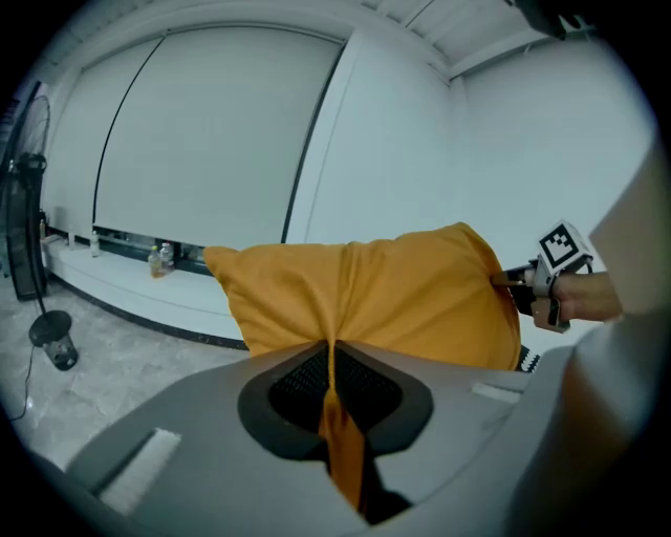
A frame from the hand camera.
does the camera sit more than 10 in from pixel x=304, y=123 Yes
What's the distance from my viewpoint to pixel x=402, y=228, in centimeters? About 96.0 cm.
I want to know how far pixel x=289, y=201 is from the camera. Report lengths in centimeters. Approximately 88.4 cm.
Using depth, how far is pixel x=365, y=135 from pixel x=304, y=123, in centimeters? 38.7 cm or so.
